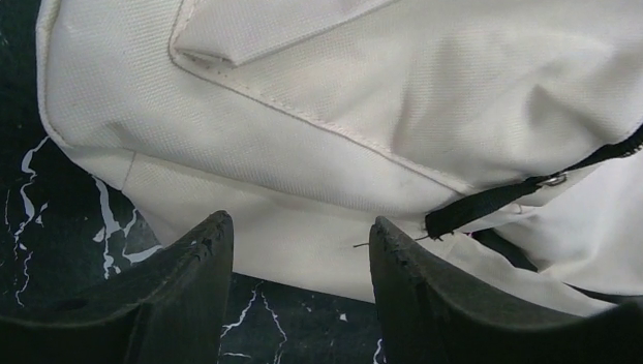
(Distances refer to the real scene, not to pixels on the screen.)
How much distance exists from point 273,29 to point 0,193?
0.503ft

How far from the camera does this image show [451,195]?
18.4 cm

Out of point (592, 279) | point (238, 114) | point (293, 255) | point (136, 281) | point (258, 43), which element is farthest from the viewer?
point (592, 279)

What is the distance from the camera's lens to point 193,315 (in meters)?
0.10

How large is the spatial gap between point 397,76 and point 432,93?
0.56 inches

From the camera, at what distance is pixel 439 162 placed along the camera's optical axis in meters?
0.17

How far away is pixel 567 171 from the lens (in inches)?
6.75

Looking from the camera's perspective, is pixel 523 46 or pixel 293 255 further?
pixel 293 255

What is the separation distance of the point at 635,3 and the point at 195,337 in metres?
0.15

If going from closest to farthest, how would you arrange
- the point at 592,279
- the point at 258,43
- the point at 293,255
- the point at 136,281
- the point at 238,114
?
the point at 136,281
the point at 258,43
the point at 238,114
the point at 293,255
the point at 592,279

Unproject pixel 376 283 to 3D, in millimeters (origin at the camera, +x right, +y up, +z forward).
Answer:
(16, -30, 131)

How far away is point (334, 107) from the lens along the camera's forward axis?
14.5 cm

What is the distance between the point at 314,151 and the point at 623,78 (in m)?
0.10

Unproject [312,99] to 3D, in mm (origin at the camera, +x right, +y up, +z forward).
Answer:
(-3, 26, 140)

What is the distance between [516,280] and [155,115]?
198mm

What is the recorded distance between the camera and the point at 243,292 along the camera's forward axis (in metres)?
0.25

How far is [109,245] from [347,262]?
0.11 m

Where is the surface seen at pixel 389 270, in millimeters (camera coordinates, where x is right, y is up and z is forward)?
(17, -22, 113)

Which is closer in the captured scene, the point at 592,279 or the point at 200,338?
the point at 200,338

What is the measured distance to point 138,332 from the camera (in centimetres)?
6.6

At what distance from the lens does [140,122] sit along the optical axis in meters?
0.12

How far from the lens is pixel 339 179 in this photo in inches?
6.28

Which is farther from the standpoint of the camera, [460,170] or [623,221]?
[623,221]
